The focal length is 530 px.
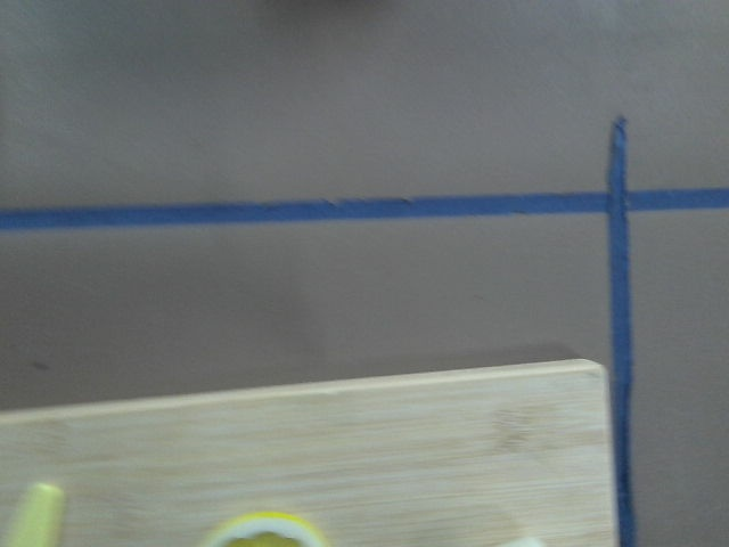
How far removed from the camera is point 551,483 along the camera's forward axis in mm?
231

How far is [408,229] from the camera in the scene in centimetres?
24.6

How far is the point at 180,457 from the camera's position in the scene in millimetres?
223

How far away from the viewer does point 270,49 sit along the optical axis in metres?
0.246

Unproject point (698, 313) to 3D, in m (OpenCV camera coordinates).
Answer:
(0.158, 0.018, 0.251)

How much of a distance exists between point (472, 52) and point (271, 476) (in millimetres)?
212

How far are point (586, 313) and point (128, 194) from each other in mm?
218

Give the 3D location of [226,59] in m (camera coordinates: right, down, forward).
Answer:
(-0.064, -0.100, 0.245)

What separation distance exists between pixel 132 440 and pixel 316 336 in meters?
0.088

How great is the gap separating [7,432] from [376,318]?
6.42 inches

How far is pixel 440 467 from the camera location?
9.02 inches

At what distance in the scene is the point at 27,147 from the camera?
0.785 ft

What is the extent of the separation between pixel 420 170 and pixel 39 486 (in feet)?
0.700

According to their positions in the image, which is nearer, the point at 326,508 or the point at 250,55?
the point at 326,508

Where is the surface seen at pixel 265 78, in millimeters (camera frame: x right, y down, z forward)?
(-46, -92, 246)

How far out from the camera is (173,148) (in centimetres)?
24.2

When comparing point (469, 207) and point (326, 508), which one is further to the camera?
point (469, 207)

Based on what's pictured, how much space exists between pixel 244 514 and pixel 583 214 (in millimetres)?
203

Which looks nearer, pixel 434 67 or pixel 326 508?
pixel 326 508

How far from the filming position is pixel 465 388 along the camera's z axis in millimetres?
231

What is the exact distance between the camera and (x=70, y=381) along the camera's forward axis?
0.236 m
